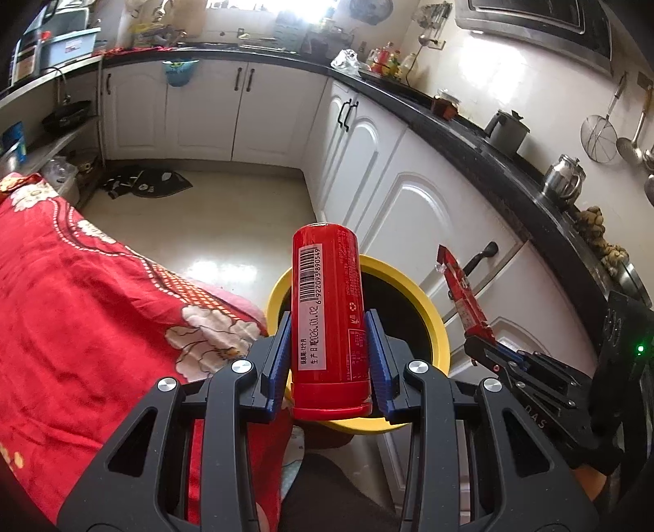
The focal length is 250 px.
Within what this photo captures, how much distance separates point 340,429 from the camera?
0.743 ft

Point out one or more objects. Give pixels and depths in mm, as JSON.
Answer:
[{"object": "yellow-rimmed bin", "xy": [433, 315], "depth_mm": 371}]

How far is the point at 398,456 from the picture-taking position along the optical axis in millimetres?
458

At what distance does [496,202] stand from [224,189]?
129.9 cm

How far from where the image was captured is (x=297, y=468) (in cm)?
21.3

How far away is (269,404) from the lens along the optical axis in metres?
0.07

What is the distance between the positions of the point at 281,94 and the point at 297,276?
1.30 metres

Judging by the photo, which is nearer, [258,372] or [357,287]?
[258,372]

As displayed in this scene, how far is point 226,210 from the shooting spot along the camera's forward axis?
116.8 centimetres

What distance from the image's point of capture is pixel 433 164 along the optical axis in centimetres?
44.4

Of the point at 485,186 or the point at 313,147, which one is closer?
the point at 485,186

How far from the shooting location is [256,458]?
160 mm

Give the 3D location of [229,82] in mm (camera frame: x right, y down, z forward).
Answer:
(-480, -878, 950)

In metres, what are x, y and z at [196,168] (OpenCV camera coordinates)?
(-0.773, -0.543, 1.278)

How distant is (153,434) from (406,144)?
623mm

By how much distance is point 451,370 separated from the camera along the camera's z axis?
0.37 metres

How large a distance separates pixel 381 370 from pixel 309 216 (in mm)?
1254
